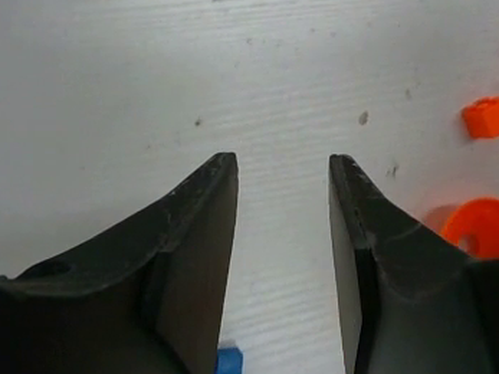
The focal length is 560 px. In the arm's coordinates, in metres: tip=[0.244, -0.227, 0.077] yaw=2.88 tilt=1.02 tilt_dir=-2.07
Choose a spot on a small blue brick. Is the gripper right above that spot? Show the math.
Small blue brick: pixel (227, 373)
Going straight down, the gripper lands at: (228, 161)
Gap right in the picture ≈ -0.001 m
Gap up in the picture ≈ -0.079 m
Picture right, in the arm's axes = (cos(yaw), sin(yaw)) = (cos(2.88), sin(2.88)) = (-0.966, 0.259)
Picture up, in the arm's axes = (-sin(yaw), cos(yaw)) = (-0.259, -0.966)
Move = gap right × picture right + gap up × picture up = -0.001 × (-0.966, 0.259) + (-0.079) × (-0.259, -0.966) = (0.021, 0.076) m
Target = tip + move = (0.244, -0.227) + (0.021, 0.076) = (0.265, -0.151) m
Length of the move = √(0.021² + 0.076²) = 0.079 m
Lined up (within 0.02 m)? 0.079 ≥ 0.02, so no
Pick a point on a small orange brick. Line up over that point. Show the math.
Small orange brick: pixel (489, 118)
Going straight down, the gripper lands at: (228, 161)
Gap right in the picture ≈ 0.113 m
Gap up in the picture ≈ 0.018 m
Picture right, in the arm's axes = (cos(yaw), sin(yaw)) = (cos(2.88), sin(2.88)) = (-0.966, 0.259)
Picture up, in the arm's axes = (-sin(yaw), cos(yaw)) = (-0.259, -0.966)
Move = gap right × picture right + gap up × picture up = 0.113 × (-0.966, 0.259) + 0.018 × (-0.259, -0.966) = (-0.114, 0.012) m
Target = tip + move = (0.244, -0.227) + (-0.114, 0.012) = (0.130, -0.215) m
Length of the move = √((-0.114)² + 0.012²) = 0.115 m
Already lined up (within 0.02 m)? 0.115 ≥ 0.02, so no
